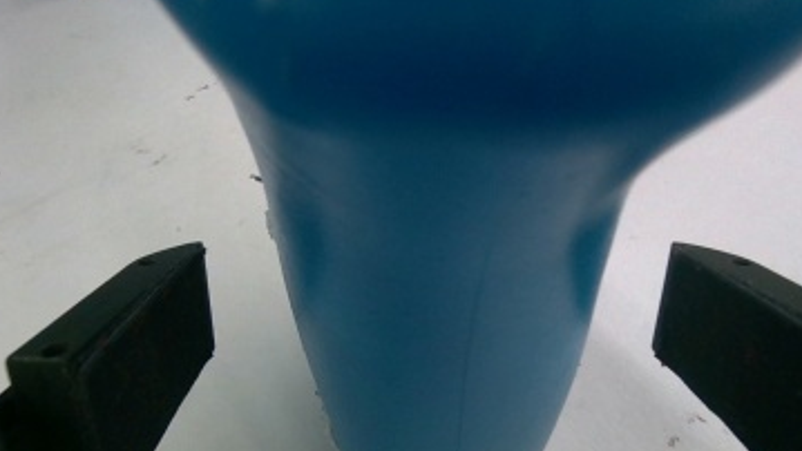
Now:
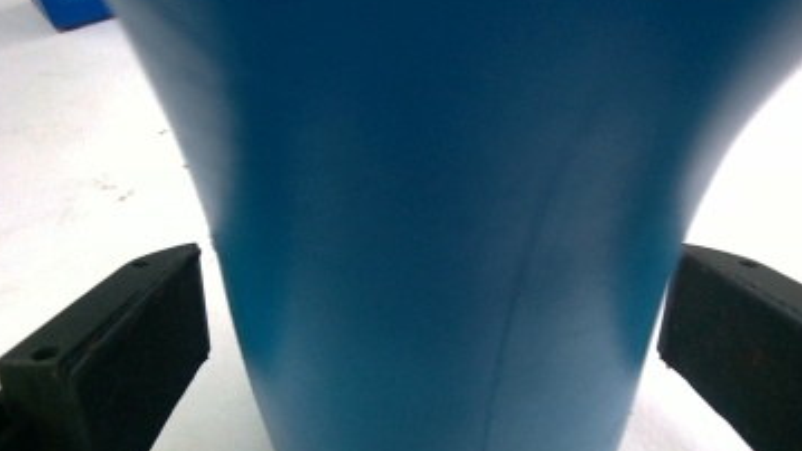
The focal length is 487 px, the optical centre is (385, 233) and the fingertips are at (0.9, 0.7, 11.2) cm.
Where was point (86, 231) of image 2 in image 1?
[126, 192]
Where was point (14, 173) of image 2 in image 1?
[56, 136]
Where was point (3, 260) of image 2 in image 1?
[56, 217]
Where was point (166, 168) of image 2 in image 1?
[196, 133]
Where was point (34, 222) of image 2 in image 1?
[80, 183]
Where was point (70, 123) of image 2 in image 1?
[102, 88]
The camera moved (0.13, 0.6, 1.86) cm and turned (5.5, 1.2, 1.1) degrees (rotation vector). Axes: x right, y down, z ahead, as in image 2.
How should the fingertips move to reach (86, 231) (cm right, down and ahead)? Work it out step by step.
Match in image 1: (126, 192)
Lens distortion: small
Corrected for the turn = (126, 192) rotated by (-5.5, -1.2, -1.1) degrees = (113, 244)
Disparity in x = 113 - 86 = 27 px
Pixels from centre = 113 - 385 = -272 px
Depth = (focal length * move right - pixels from centre * move ahead) / disparity = (487 * 0.13 - (-272) * 1.86) / 27 = (63.31 - (-505.92)) / 27 = 569.23 / 27 = 21.1 cm
Right of the camera = (x - centre x) * depth / focal length = (86 - 385) * 21.1 / 487 = -13.0 cm
Down from the camera = (y - centre y) * depth / focal length = (231 - 233) * 21.1 / 487 = -0.1 cm
From the fingertips = (right, down, depth) - fingertips = (-13.0, -0.1, 21.1) - (0.9, 0.7, 11.2) = (-13.9, -0.8, 9.9) cm
If I closed now, would that point be between the fingertips? no
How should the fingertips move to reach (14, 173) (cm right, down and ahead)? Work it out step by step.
Match in image 1: (56, 136)
Lens distortion: small
Corrected for the turn = (56, 136) rotated by (-5.5, -1.2, -1.1) degrees = (44, 189)
Disparity in x = 44 - 14 = 30 px
Pixels from centre = 44 - 385 = -341 px
Depth = (focal length * move right - pixels from centre * move ahead) / disparity = (487 * 0.13 - (-341) * 1.86) / 30 = (63.31 - (-634.26)) / 30 = 697.57 / 30 = 23.3 cm
Right of the camera ≈ -18.0 cm
Down from the camera ≈ -2.9 cm
From the fingertips = (right, down, depth) - fingertips = (-18.0, -2.9, 23.3) - (0.9, 0.7, 11.2) = (-18.9, -3.6, 12.1) cm
If I closed now, would that point be between the fingertips? no
